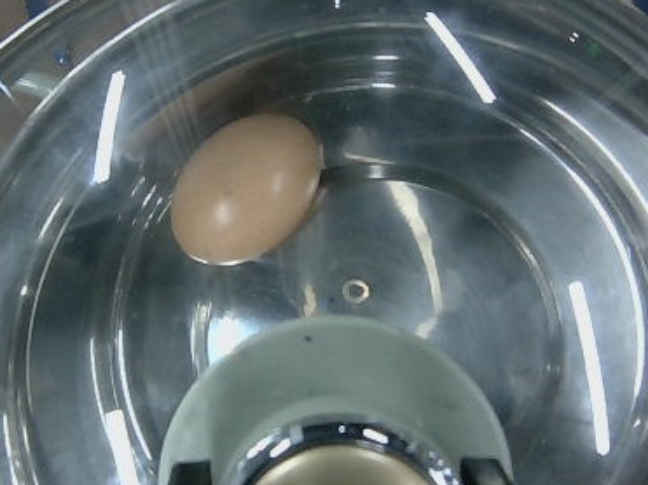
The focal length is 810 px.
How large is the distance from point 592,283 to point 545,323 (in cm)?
2.4

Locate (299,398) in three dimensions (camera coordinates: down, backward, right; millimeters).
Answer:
(32, -167, -5)

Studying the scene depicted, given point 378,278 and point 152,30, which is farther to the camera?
point 378,278

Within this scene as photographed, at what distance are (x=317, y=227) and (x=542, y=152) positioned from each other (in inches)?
3.32

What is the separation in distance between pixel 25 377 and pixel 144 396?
5.4 centimetres

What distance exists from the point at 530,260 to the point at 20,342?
17.1 cm

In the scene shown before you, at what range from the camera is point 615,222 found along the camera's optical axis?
0.846 feet

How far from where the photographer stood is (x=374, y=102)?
0.251 metres

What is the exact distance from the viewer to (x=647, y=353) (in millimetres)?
265

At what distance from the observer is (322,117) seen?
258 mm

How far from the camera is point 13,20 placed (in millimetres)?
338

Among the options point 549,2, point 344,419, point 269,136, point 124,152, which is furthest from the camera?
point 269,136

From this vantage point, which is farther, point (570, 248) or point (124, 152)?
point (570, 248)

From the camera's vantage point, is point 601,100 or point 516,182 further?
point 516,182

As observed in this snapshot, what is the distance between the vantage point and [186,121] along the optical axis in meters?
0.238

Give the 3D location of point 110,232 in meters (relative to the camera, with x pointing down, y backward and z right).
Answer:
(-0.003, -0.252, -0.067)

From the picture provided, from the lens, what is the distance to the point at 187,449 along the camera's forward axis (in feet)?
0.558

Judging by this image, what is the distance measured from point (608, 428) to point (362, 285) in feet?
0.313

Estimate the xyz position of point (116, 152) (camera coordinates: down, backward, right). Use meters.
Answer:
(-0.026, -0.232, -0.061)

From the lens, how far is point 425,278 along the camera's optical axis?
29.8 centimetres

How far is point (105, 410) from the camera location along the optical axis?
0.269 metres

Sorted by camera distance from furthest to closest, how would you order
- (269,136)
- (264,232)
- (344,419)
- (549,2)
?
1. (264,232)
2. (269,136)
3. (549,2)
4. (344,419)

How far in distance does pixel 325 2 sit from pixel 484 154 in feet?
0.266
